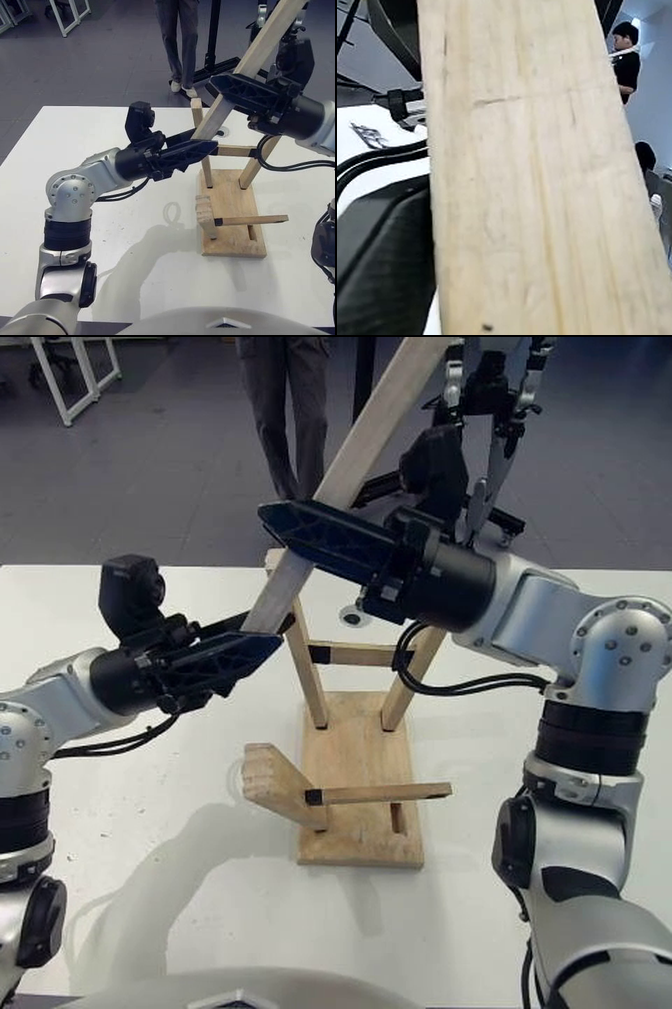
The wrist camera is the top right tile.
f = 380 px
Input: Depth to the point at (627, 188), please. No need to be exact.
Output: 8 cm.
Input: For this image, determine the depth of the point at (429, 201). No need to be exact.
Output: 8 cm.
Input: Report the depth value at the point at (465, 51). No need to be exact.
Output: 10 cm.
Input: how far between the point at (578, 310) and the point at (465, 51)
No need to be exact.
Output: 6 cm.
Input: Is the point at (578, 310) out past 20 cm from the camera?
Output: No.
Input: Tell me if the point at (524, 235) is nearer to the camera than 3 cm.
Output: No.
